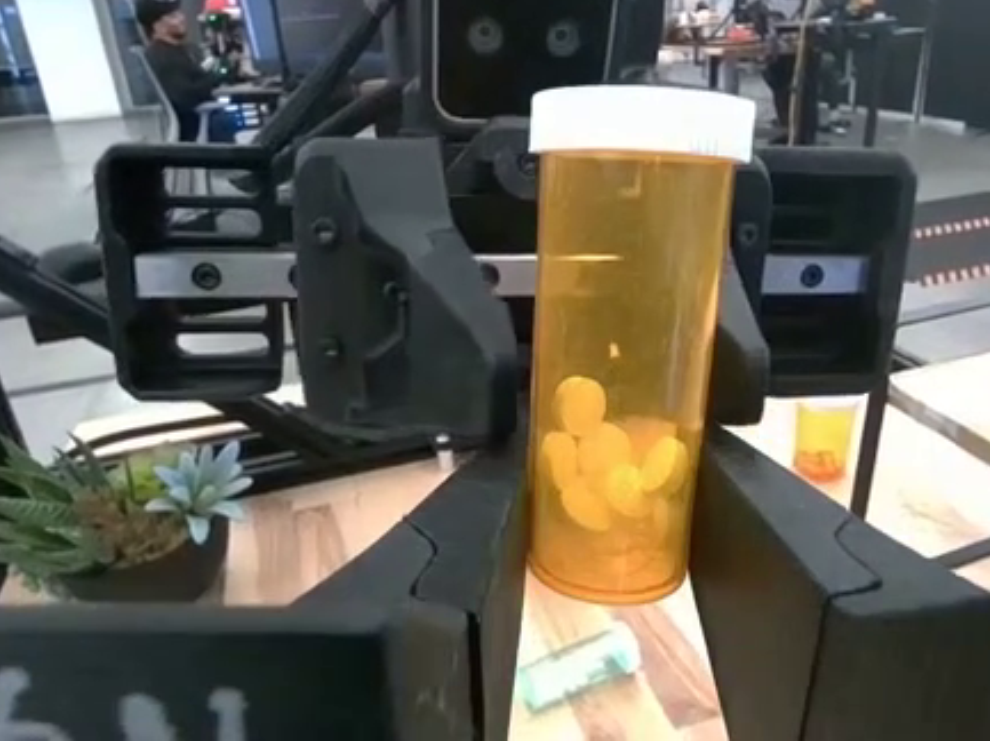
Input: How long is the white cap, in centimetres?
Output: 2.6
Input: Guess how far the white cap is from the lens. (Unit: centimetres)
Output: 8.1
